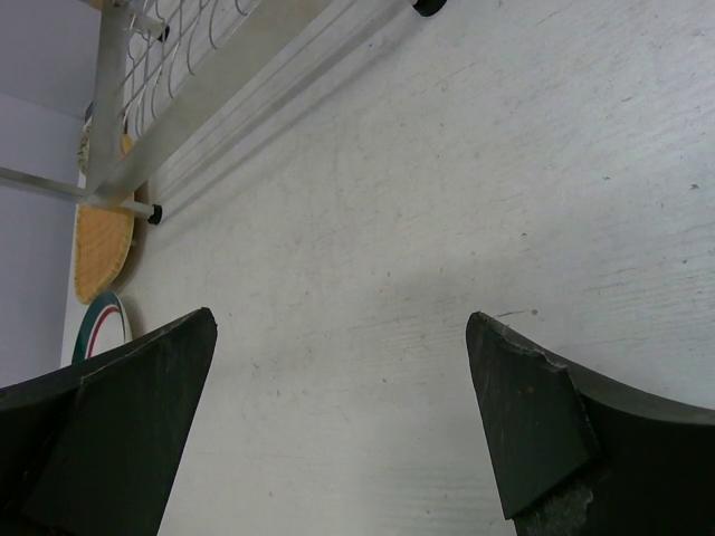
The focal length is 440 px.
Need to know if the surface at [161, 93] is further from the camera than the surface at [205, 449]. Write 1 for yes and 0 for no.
1
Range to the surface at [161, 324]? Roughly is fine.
~45 centimetres.
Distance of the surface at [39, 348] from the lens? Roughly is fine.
~72 centimetres.
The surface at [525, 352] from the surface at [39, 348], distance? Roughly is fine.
~85 centimetres.
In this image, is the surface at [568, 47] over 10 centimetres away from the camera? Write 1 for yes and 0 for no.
1
